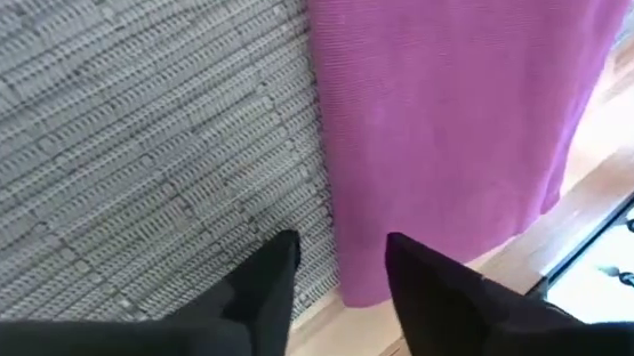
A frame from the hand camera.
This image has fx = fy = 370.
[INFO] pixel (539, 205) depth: 6.4 inches
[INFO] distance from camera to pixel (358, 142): 3.9 inches
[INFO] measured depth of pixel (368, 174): 4.1 inches
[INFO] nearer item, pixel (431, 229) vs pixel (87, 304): pixel (87, 304)
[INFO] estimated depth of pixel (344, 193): 4.0 inches
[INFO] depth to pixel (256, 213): 3.5 inches
